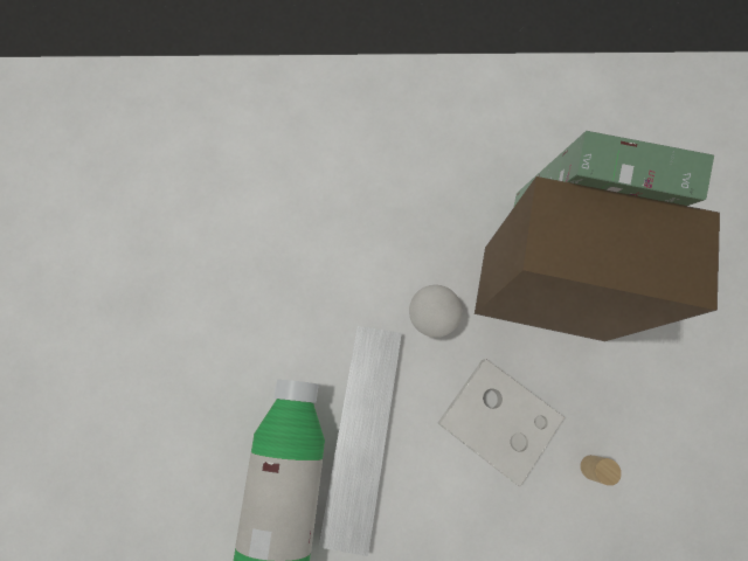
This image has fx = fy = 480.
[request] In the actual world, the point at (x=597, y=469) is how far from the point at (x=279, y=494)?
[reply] 8 inches
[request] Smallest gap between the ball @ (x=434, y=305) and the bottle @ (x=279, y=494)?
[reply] 3 inches
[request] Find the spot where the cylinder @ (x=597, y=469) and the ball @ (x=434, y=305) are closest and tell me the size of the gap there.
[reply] 5 inches
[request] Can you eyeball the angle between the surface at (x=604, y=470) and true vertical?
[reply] 90 degrees
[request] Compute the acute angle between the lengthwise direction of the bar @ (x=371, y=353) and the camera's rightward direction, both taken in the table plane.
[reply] 81 degrees
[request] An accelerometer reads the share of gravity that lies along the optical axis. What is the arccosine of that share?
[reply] 15 degrees
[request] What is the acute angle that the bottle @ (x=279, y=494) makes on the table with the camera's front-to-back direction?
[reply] 4 degrees
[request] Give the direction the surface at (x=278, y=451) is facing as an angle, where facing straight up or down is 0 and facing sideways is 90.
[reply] 5 degrees
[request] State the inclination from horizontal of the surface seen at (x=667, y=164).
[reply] 12 degrees
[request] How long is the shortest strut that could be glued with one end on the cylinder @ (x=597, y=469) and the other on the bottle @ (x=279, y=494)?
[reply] 7 inches
